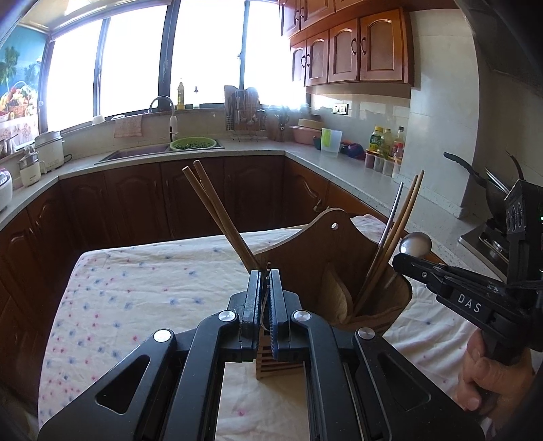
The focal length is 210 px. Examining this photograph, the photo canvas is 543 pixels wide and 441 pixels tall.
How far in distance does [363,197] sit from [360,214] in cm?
6.2

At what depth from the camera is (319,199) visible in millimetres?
893

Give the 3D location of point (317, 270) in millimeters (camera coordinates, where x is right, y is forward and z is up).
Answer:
(54, 192, -46)

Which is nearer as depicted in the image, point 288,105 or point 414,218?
point 414,218

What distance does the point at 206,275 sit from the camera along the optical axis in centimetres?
34.4

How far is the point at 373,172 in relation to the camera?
0.89 metres

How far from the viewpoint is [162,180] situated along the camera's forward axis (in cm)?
105.0

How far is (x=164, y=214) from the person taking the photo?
1149 millimetres

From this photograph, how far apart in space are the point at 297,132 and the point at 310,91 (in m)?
0.55

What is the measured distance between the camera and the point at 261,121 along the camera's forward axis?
4.554ft

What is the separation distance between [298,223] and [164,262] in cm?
84.6

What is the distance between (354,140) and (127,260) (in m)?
1.47

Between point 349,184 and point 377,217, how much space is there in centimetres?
16.9

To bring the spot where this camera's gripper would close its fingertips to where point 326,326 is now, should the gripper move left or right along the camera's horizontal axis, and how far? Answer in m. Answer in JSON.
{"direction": "right", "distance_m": 0.026}

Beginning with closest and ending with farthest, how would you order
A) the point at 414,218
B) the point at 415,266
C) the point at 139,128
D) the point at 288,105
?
the point at 415,266 < the point at 414,218 < the point at 139,128 < the point at 288,105

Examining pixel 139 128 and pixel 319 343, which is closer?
pixel 319 343

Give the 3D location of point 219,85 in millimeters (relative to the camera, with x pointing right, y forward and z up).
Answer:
(-352, 1479, 1160)

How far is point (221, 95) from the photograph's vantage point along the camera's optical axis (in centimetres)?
152.2

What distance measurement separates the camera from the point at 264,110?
1.35m

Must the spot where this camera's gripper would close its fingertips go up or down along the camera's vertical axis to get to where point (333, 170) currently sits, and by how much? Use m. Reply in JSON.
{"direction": "up", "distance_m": 0.258}

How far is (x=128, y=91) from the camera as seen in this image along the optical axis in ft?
4.12

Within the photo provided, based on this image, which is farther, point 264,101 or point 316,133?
point 264,101

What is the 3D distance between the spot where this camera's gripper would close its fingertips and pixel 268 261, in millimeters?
52

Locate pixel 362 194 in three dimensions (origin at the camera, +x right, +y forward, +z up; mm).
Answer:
(332, 630, 91)

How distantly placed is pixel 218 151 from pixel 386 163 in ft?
2.87

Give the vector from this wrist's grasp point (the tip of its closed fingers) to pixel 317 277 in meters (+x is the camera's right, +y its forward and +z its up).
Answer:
(0.055, 0.064, -0.019)

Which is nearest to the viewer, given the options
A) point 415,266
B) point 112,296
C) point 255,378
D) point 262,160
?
point 415,266
